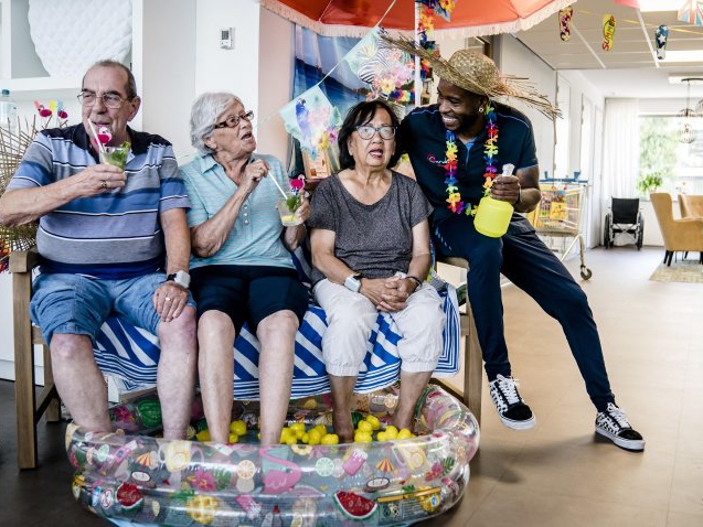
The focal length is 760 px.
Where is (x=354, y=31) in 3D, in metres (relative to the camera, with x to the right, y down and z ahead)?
(0.02, -1.09, 3.57)

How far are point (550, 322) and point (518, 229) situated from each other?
2524 mm

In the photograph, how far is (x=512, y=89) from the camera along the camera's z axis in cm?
267

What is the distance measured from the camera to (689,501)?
2154mm

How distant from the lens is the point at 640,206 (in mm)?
13689

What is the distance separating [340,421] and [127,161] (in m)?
1.05

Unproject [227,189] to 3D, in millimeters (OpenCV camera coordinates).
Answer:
(-402, -243, 2482)

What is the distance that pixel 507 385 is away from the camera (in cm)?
262

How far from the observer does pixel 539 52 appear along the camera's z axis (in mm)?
8380

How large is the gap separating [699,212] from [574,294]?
9.96m

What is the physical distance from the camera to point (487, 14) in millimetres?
3593

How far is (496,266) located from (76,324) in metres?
1.34

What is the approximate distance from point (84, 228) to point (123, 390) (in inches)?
24.0

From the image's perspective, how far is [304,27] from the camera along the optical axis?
11.7ft

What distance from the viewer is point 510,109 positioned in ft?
9.08

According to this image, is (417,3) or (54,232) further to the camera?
(417,3)

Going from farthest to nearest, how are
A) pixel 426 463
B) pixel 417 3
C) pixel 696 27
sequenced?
pixel 696 27 > pixel 417 3 > pixel 426 463

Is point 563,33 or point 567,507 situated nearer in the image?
point 567,507

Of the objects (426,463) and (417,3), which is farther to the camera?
(417,3)

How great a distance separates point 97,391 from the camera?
83.2 inches

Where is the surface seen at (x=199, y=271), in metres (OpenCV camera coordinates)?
(-0.48, 0.03, 2.42)

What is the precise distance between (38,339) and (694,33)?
701 cm

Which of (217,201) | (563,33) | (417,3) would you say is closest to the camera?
(217,201)
